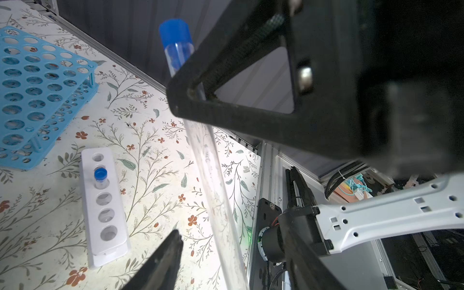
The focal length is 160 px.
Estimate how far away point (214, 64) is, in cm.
6.9
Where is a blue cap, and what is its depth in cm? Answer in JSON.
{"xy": [174, 32], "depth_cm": 8.0}
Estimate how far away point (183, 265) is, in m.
0.27
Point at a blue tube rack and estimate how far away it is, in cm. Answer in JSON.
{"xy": [42, 74], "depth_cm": 26.0}
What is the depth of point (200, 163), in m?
0.10
